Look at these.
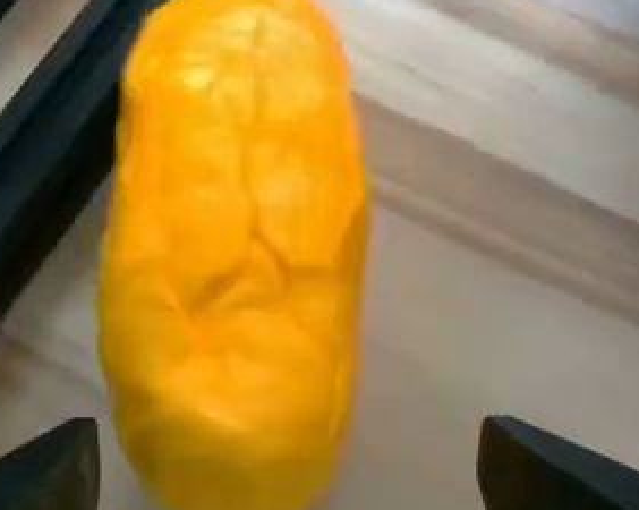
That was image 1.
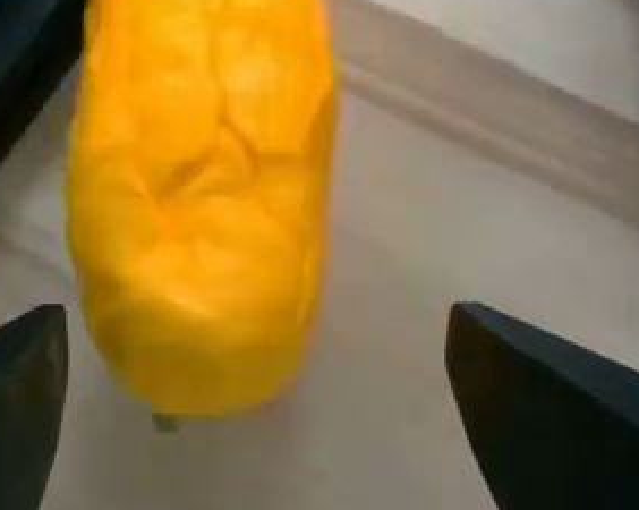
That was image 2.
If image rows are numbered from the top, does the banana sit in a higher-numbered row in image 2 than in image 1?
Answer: no
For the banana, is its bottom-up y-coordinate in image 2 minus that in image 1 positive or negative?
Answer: positive
